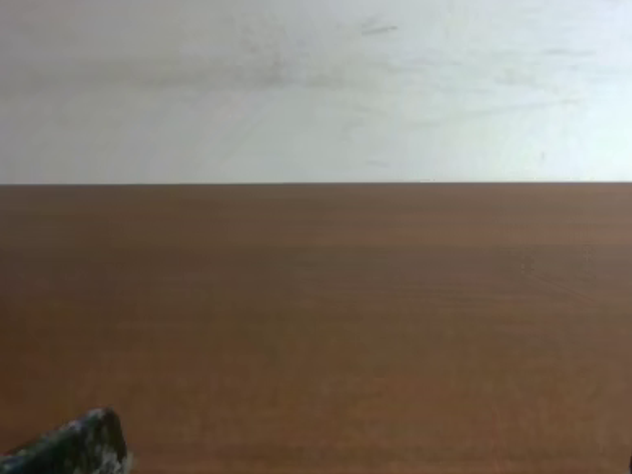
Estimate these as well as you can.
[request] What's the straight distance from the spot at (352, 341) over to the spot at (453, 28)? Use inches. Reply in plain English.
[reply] Just about 13.5 inches.
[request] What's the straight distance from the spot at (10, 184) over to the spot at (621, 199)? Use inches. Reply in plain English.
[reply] Just about 28.6 inches.
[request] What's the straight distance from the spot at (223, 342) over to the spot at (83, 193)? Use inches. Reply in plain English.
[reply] Just about 14.6 inches.
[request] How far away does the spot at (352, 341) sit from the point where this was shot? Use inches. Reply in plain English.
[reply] Around 14.9 inches.
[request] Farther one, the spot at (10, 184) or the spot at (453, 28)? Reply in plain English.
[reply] the spot at (10, 184)
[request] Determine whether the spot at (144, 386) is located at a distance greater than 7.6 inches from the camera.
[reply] yes
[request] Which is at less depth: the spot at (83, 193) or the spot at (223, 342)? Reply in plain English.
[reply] It's the spot at (223, 342).
